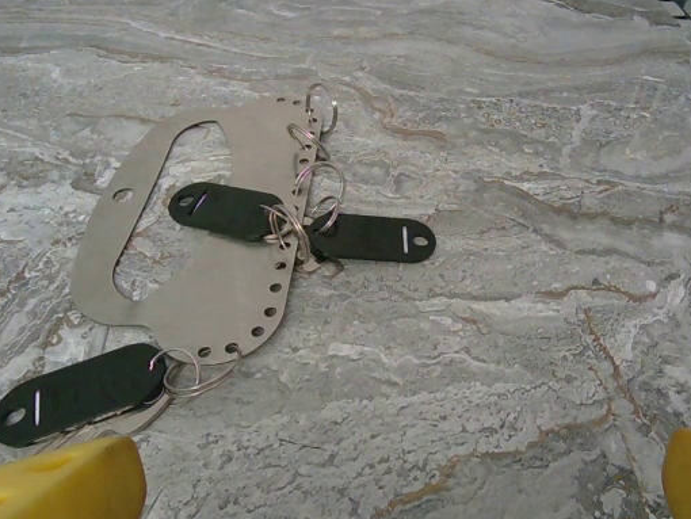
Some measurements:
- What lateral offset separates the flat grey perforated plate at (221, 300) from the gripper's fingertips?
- For the flat grey perforated plate at (221, 300): 6.3 cm to the left.
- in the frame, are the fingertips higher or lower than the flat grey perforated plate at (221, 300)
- The fingertips are lower in the frame.
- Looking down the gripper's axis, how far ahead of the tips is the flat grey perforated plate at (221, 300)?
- That'd be 9.2 cm.
